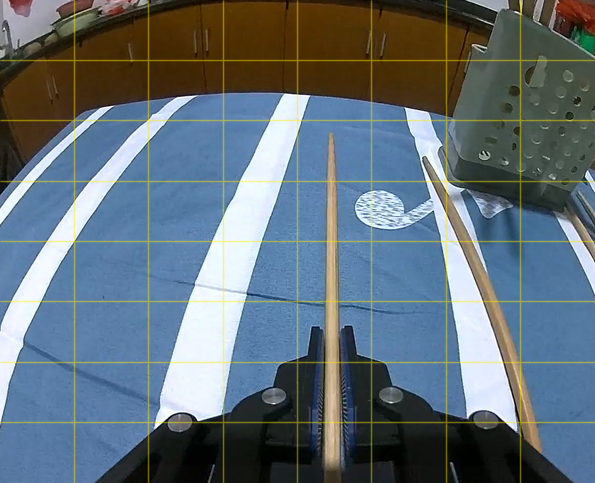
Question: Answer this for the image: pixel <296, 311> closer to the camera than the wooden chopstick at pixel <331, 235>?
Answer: Yes.

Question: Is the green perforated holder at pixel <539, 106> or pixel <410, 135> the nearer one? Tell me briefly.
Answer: Closer: the green perforated holder at pixel <539, 106>

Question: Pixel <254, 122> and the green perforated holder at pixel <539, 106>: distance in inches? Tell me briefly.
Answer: I'd say 9.2 in.

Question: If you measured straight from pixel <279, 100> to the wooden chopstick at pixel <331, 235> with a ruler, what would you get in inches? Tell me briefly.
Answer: Straight line: 7.8 in.

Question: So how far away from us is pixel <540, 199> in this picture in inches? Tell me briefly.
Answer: The camera is 7.9 in from pixel <540, 199>.

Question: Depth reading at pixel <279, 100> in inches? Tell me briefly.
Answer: I'd say 11.6 in.

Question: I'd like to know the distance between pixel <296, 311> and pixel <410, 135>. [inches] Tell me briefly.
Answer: Around 8.2 in, point to point.

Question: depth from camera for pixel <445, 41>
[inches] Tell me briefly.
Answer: Its depth is about 38.2 in.

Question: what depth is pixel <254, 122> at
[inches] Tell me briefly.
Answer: Looks like 10.3 in.

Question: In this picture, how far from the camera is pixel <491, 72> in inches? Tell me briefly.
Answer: Roughly 5.7 in.

